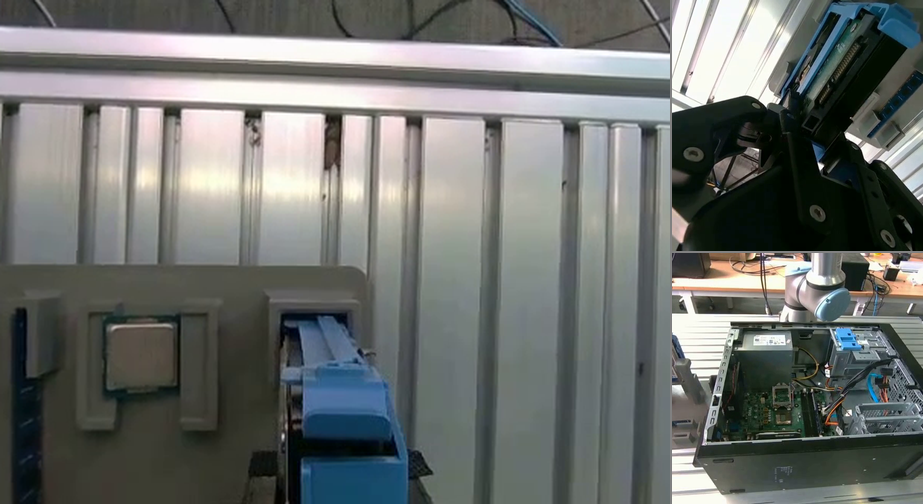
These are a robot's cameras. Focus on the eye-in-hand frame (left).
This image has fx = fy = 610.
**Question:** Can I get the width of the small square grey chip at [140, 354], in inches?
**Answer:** about 1.3 inches

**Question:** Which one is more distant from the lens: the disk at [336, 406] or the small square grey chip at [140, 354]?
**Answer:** the small square grey chip

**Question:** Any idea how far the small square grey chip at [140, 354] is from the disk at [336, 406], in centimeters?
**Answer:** about 17.3 centimeters

